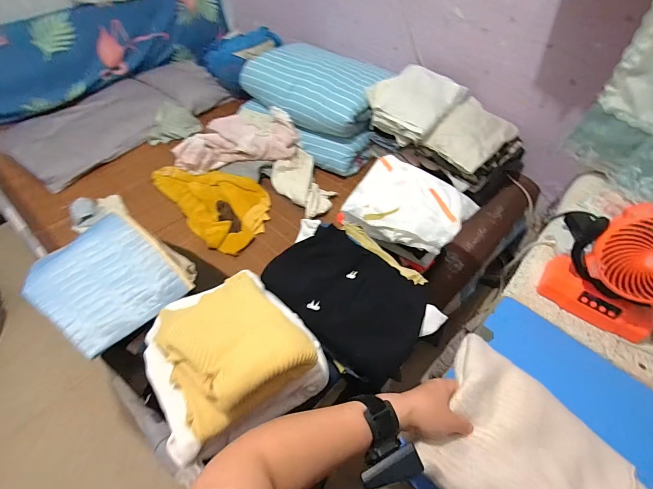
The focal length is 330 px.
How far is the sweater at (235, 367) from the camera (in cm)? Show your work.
Endpoints: (187, 423), (313, 339)
True span ≈ 24.7 cm
Apparent span = √((313 - 187)² + (423 - 339)²) = 151 px
Distance = focal length × true span / apparent span = 330 × 24.7 / 151 = 54.0 cm
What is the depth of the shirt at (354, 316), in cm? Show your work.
Endpoints: (276, 256), (412, 351)
True span ≈ 32.4 cm
Apparent span = √((412 - 276)² + (351 - 256)²) = 166 px
Distance = focal length × true span / apparent span = 330 × 32.4 / 166 = 64.4 cm
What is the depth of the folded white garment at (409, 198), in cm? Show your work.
Endpoints: (360, 181), (456, 235)
True span ≈ 29.4 cm
Apparent span = √((456 - 360)² + (235 - 181)²) = 110 px
Distance = focal length × true span / apparent span = 330 × 29.4 / 110 = 88.2 cm
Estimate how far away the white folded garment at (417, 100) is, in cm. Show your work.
Endpoints: (380, 130), (437, 73)
True span ≈ 31.2 cm
Apparent span = √((437 - 380)² + (130 - 73)²) = 81 px
Distance = focal length × true span / apparent span = 330 × 31.2 / 81 = 127.1 cm
